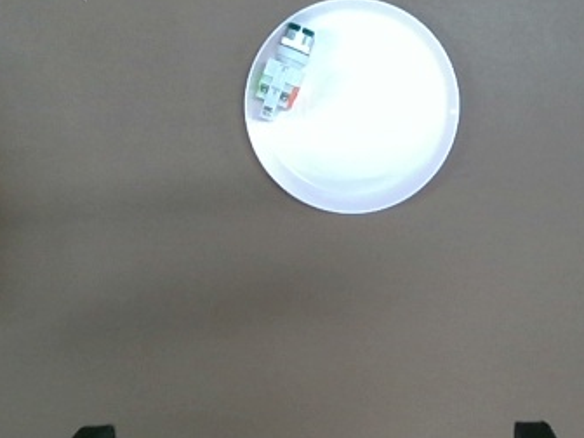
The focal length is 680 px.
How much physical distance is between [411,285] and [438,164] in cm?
11.6

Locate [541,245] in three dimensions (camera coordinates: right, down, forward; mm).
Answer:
(227, 25, 594)

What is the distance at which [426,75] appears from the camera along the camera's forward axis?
57.3 centimetres

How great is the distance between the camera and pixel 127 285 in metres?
0.639

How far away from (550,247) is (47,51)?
481 mm

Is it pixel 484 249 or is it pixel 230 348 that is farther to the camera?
pixel 230 348

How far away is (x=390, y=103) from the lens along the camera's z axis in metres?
0.582

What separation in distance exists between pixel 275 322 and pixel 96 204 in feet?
0.638

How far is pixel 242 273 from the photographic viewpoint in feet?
2.056

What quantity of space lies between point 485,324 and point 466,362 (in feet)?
0.134

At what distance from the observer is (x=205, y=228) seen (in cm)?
62.2

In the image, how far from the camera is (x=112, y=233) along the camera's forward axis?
63.1 centimetres

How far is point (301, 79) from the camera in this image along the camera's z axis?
0.558 meters

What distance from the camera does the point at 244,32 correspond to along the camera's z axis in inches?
23.11

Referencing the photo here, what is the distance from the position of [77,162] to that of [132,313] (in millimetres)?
147

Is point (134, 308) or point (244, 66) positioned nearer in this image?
point (244, 66)

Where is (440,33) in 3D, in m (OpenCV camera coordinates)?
(0.129, -0.161, 0.570)

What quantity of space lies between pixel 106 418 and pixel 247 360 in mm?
147

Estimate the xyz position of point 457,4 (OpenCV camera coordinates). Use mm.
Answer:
(144, -186, 564)

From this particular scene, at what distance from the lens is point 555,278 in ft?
1.963
